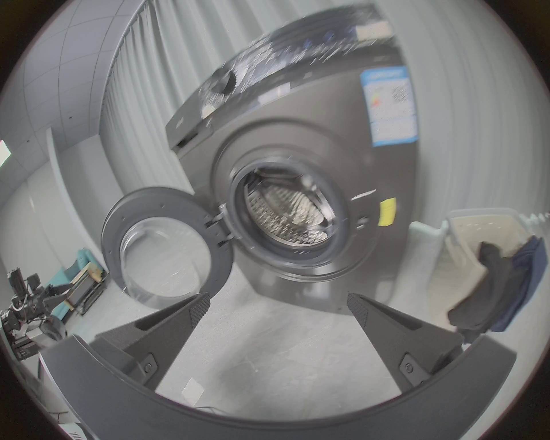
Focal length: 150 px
Operator: Please report the distance between the lens and the surface at column 337, row 87.
Robot: 16 centimeters
Operator: distance from the surface at column 399, row 298 to the surface at column 324, row 125?
Robot: 68 centimeters
Operator: Is the distance from the camera to the surface at column 324, row 125 smaller than the distance from the camera to the surface at column 213, row 281? Return a boolean.
Robot: true
Operator: What depth does the camera see the surface at column 397, row 234 at?
Robot: 24 centimeters
